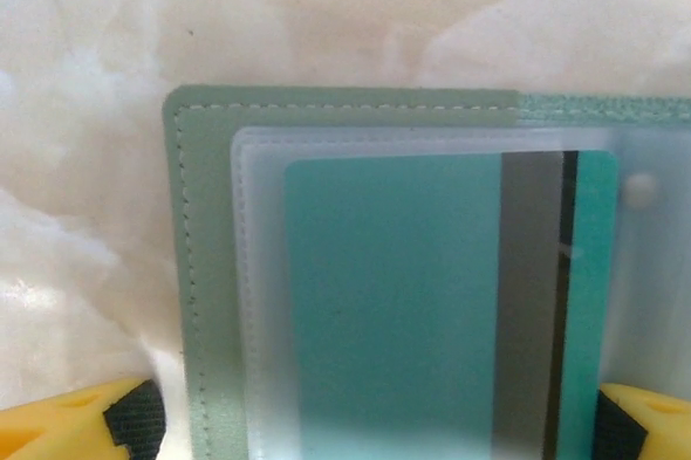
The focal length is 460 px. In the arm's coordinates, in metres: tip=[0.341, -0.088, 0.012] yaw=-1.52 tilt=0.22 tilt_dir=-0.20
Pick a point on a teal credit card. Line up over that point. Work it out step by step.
Teal credit card: pixel (398, 327)
Where the gripper would land: (371, 404)
Offset right in the picture ≈ 0.004 m
Offset up in the picture ≈ 0.023 m
Picture right, in the arm's axes = (cos(yaw), sin(yaw)) = (cos(-1.52), sin(-1.52)) = (0.051, -0.999)
Picture up, in the arm's axes = (-sin(yaw), cos(yaw)) = (0.999, 0.051)
Move = offset right × picture right + offset up × picture up = 0.004 × (0.051, -0.999) + 0.023 × (0.999, 0.051) = (0.023, -0.003) m
Target = tip + move = (0.341, -0.088) + (0.023, -0.003) = (0.364, -0.091) m
Distance to move = √(0.023² + (-0.003)²) = 0.023 m
Lined up to begin with (within 0.02 m)? 0.023 ≥ 0.02, so no
